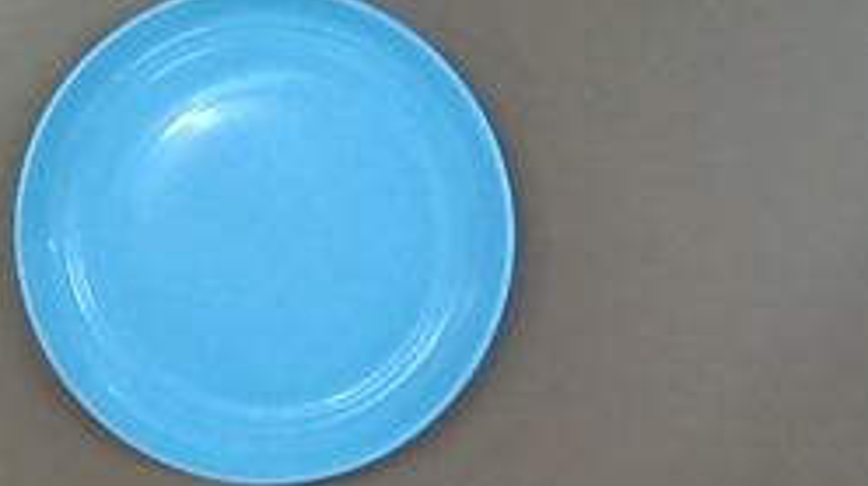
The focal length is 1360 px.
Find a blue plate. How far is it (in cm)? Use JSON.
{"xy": [260, 201], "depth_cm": 55.5}
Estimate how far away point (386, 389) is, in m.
0.56
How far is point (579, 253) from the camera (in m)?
0.56
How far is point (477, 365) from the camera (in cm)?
56.7
